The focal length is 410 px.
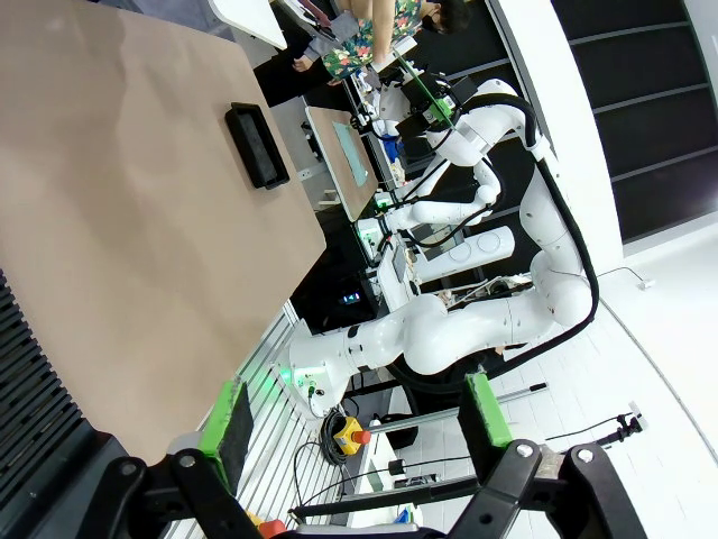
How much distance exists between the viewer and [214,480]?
0.091 meters

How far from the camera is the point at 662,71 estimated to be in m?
3.533

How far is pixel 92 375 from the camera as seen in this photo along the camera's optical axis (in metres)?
0.321

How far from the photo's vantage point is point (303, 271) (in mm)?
879

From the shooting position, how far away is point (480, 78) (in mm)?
4114

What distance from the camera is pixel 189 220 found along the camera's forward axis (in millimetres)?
544

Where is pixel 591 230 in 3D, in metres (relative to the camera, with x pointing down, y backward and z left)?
(-0.551, -4.382, -2.847)

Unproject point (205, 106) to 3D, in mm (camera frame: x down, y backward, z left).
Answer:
(-312, -669, 279)

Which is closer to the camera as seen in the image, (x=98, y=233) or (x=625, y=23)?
(x=98, y=233)

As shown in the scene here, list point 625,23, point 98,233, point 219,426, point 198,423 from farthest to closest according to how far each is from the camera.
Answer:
1. point 625,23
2. point 198,423
3. point 98,233
4. point 219,426

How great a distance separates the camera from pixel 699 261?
3.526 m

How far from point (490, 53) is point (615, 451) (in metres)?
4.121

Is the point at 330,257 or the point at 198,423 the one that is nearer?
the point at 198,423

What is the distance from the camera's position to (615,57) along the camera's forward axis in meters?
3.624

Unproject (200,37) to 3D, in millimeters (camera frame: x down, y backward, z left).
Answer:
(-501, -710, 331)

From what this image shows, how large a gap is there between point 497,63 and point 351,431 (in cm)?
438.4

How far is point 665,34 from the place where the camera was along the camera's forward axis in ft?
10.860

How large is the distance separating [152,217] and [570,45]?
4893 millimetres

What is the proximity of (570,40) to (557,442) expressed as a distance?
13.685 feet

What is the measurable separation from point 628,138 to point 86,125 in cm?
530.7

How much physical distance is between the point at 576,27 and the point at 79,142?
5.046 m

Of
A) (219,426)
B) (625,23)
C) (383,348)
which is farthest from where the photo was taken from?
(625,23)

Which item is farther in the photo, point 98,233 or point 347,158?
point 347,158
